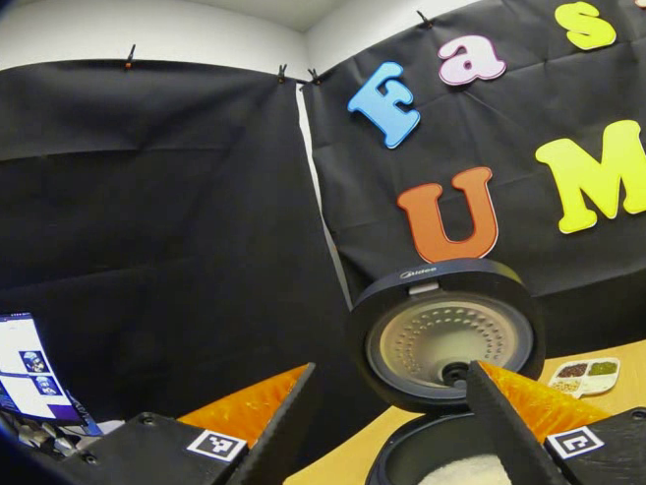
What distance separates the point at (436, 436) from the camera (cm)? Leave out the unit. 30.8
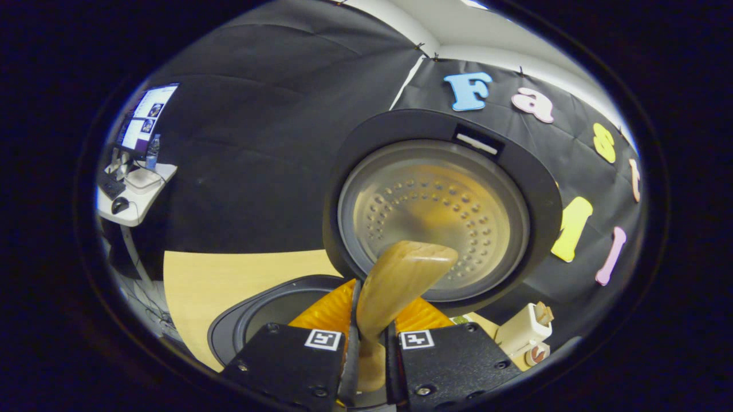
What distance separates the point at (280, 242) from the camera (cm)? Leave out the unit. 79.9
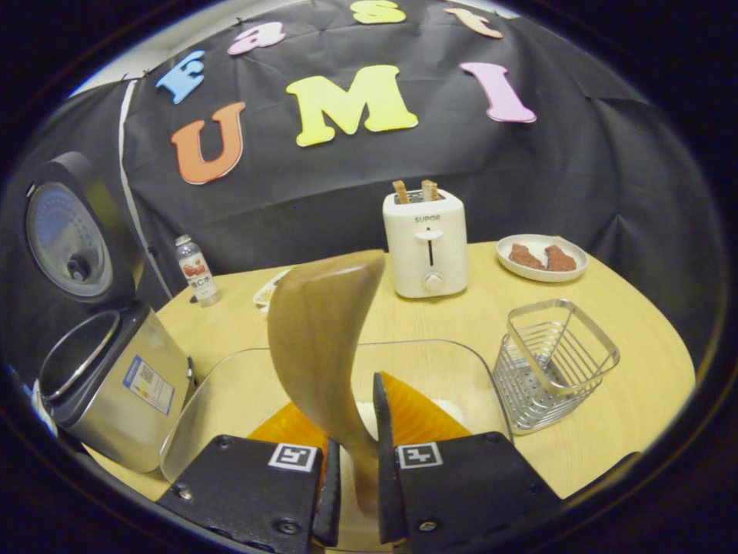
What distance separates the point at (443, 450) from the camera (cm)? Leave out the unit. 6.1
